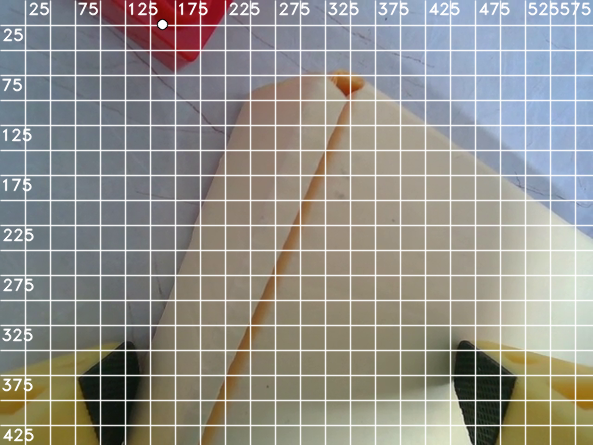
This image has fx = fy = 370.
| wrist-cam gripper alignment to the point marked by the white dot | left: 0.9 inches, up: 3.0 inches |
